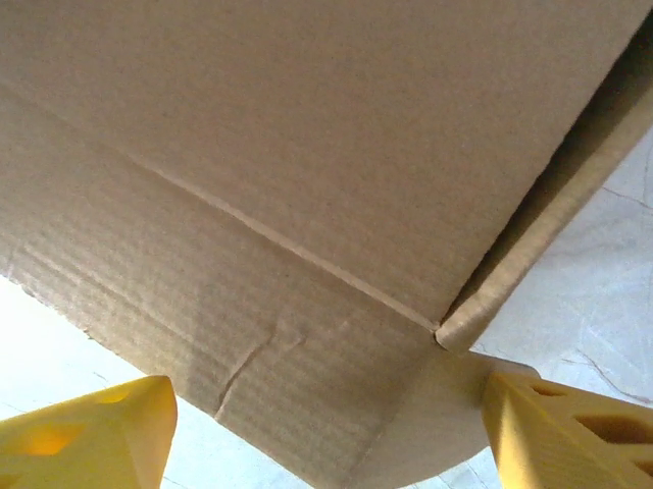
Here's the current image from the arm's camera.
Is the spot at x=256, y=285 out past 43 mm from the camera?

yes

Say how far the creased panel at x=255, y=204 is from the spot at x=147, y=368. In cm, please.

5.1 cm

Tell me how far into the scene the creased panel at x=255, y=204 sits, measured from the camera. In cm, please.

8.4 cm

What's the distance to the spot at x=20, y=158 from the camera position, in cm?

9.9 cm

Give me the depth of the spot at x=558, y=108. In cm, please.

6.9 cm

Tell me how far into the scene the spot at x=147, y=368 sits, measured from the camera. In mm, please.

98 mm

